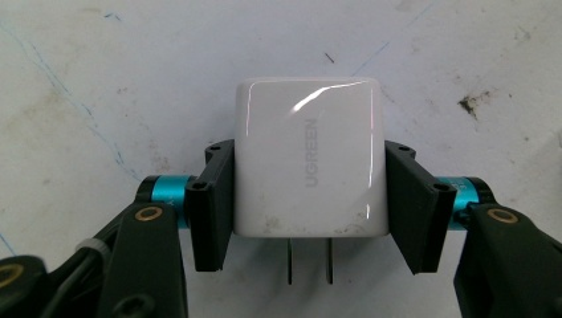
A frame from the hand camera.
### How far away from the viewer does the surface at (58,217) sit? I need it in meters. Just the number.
0.11

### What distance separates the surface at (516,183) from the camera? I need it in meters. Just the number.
0.11

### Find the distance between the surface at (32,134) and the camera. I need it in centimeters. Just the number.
12

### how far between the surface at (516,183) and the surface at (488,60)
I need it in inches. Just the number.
2

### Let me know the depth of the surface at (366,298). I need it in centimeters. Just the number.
10

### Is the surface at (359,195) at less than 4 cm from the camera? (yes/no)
no

